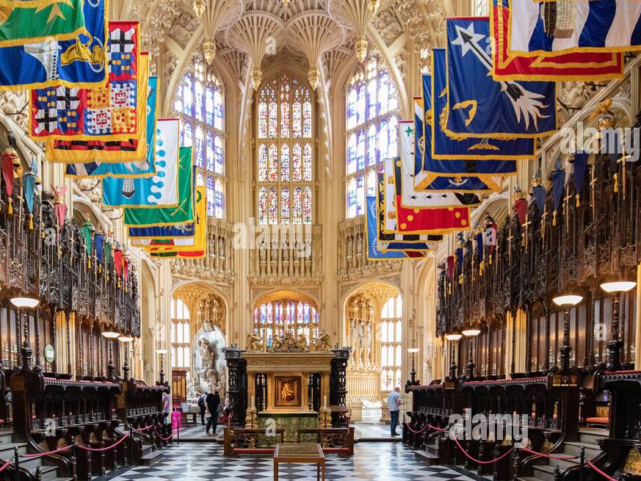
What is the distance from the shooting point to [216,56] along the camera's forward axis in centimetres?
3792

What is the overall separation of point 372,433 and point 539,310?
1019 centimetres

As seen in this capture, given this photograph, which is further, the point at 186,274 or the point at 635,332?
the point at 186,274

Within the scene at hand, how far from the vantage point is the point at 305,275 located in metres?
37.2

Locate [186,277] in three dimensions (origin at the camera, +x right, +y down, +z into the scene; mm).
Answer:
(-7021, 1967, 34078)

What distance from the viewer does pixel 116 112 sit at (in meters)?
11.6

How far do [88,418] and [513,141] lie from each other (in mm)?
9907

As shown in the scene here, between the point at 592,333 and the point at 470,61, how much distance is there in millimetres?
5551

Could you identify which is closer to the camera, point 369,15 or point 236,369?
point 236,369

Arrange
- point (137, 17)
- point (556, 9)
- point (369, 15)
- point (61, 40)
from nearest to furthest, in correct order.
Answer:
point (61, 40)
point (556, 9)
point (137, 17)
point (369, 15)

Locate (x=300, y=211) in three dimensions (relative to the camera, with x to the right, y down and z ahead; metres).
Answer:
(-1.19, -1.65, 38.45)

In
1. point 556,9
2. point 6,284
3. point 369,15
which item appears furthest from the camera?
point 369,15

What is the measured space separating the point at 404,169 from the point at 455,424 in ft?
21.4

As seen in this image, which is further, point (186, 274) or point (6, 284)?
point (186, 274)

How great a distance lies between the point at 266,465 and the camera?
14.1 meters

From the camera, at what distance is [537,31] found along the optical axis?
9.16m

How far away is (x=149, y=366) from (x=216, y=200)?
11682mm

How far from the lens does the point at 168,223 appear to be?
17.4 m

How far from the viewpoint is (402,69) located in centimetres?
3126

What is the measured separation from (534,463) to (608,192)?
4.87 metres

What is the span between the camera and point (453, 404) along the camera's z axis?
1618cm

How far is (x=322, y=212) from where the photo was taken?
38044mm

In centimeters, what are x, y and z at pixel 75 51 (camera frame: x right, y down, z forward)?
(-370, -284, 982)
